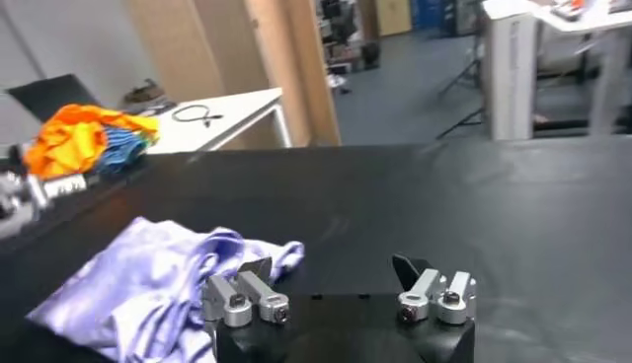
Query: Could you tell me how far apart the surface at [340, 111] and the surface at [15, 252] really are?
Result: ~3196 millimetres
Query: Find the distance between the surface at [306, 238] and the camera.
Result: ~422 millimetres
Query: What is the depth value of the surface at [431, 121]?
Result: ~2719 millimetres
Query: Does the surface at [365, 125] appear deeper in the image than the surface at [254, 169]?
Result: Yes
